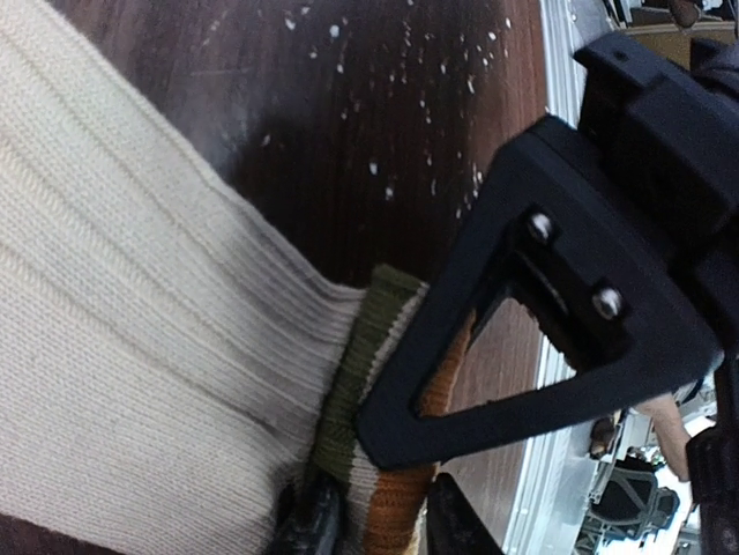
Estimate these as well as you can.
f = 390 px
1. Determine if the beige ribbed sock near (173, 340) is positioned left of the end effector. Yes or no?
Yes.
